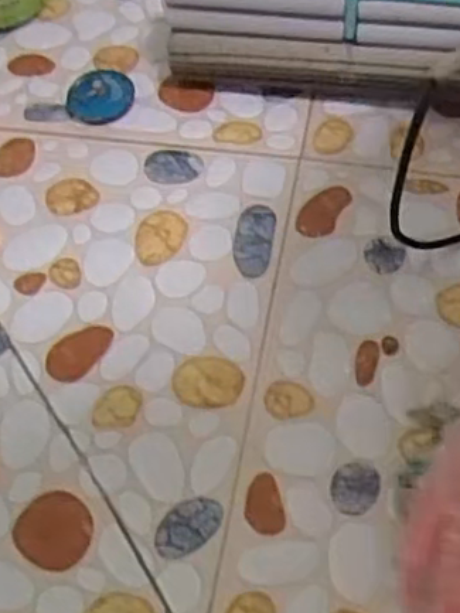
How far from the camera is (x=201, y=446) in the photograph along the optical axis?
464 mm

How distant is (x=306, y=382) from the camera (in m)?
0.48

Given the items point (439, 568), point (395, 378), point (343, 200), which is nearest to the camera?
point (439, 568)

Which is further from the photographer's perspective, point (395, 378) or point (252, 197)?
point (252, 197)

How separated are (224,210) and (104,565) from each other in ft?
0.71

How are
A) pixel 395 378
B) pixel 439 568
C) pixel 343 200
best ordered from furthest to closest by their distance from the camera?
pixel 343 200 → pixel 395 378 → pixel 439 568

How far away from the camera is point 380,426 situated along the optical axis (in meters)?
0.46

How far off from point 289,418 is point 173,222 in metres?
0.14

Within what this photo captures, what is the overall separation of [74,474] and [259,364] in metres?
0.11

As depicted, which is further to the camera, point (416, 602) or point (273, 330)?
point (273, 330)

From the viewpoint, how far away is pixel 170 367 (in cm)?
48.9

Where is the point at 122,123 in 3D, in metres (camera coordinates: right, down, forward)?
(-0.071, -0.122, 0.582)

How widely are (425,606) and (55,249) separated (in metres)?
0.29

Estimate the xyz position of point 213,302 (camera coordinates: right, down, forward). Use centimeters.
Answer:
(-0.9, -0.3, 50.7)

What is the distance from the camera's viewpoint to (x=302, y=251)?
52.1cm

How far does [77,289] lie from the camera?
0.52 m

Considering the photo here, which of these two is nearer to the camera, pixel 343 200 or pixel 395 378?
pixel 395 378

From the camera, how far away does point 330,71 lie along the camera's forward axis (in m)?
0.56

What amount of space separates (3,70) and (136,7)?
10.7 cm

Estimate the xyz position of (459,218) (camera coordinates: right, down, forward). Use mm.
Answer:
(139, -54, 527)

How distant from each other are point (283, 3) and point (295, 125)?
79 millimetres

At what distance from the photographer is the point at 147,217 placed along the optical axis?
536mm

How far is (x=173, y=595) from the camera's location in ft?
1.41
